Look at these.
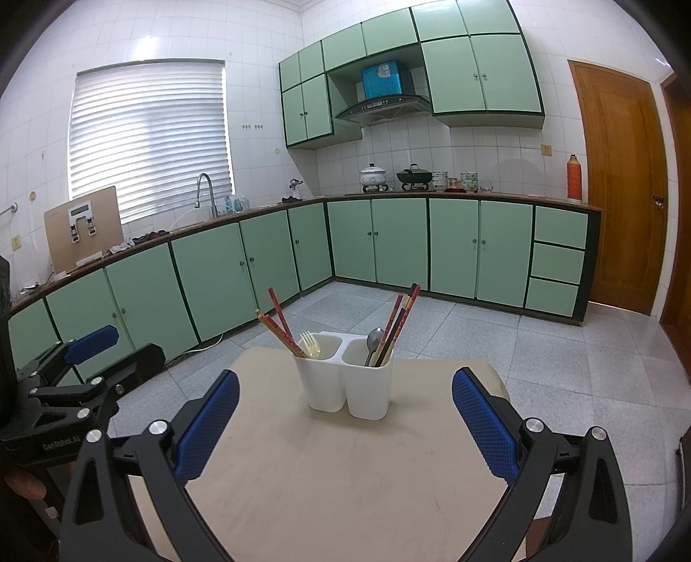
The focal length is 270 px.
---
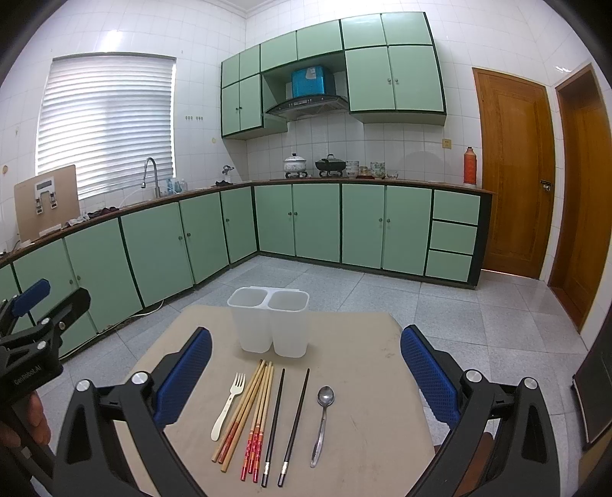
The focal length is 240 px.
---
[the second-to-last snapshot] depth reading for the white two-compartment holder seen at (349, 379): 0.4 m.
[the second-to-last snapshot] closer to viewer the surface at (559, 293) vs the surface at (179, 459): The surface at (179, 459).
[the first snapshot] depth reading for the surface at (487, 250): 1.6 m.
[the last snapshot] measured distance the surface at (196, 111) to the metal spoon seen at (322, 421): 2.8 m.
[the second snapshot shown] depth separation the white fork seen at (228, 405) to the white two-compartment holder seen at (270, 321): 0.1 m.
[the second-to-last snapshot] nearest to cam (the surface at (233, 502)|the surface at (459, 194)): The surface at (233, 502).
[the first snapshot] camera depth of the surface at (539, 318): 1.5 m.
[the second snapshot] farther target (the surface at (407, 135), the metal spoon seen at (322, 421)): The surface at (407, 135).
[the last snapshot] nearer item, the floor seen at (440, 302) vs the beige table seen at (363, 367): The beige table.
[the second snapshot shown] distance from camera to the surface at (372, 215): 1.8 m.
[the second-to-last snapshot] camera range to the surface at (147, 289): 1.2 m.
